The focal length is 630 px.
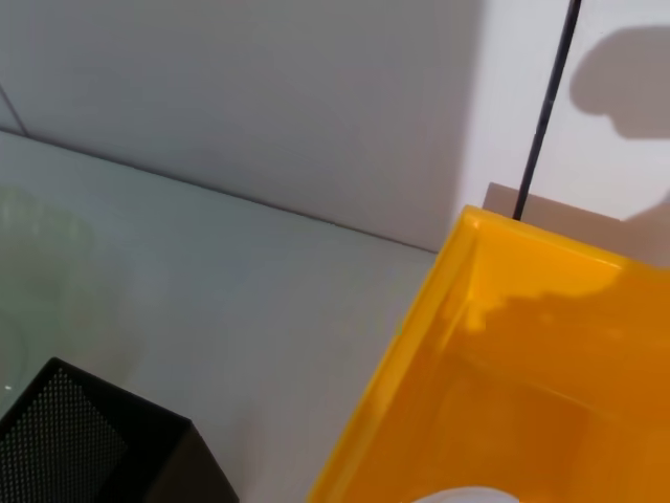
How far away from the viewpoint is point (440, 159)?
0.360 meters

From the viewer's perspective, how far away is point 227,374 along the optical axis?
383 millimetres

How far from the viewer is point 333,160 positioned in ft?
1.307

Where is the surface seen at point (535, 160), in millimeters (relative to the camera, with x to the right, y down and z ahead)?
(101, -48, 333)

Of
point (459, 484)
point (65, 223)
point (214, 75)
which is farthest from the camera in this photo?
point (65, 223)

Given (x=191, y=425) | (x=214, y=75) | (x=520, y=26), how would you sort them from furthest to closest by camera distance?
(x=214, y=75)
(x=520, y=26)
(x=191, y=425)

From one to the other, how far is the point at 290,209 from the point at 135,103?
0.420ft

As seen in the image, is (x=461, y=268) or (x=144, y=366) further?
(x=144, y=366)

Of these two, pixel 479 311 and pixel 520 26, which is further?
pixel 479 311

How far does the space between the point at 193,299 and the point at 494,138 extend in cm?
21.7

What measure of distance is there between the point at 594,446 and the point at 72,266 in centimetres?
34.4

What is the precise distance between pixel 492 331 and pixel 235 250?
7.45 inches

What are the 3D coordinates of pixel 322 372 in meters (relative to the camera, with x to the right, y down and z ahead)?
(-0.012, 0.072, 0.380)

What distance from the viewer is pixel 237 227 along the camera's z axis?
454 millimetres

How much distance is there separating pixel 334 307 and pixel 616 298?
0.577ft

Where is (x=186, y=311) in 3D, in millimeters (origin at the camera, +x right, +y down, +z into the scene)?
(-101, 38, 413)

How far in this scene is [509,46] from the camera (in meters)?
0.288

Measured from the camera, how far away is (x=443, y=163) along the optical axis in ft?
1.189

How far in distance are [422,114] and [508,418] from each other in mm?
172

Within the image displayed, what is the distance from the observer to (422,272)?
1.377ft

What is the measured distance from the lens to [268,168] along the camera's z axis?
17.07 inches

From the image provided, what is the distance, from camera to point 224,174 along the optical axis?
461mm

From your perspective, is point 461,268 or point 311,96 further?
point 311,96
